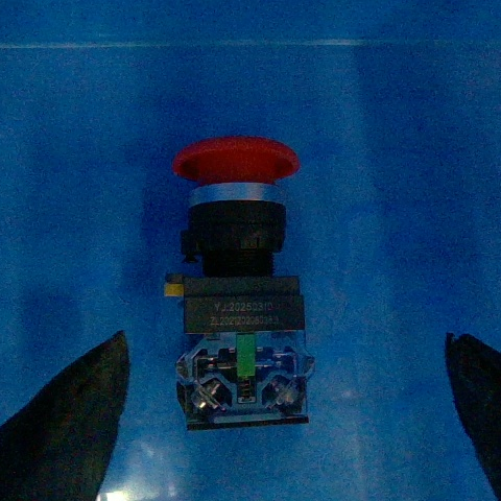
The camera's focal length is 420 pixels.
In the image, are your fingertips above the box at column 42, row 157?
No.

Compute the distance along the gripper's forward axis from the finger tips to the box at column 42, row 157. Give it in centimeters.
About 7.3 centimeters.

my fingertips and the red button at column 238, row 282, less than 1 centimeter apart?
No.

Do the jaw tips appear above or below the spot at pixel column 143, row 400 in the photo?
Above.

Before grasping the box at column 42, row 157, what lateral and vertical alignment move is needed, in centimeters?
8.5 centimeters to the left, then 2.5 centimeters up.

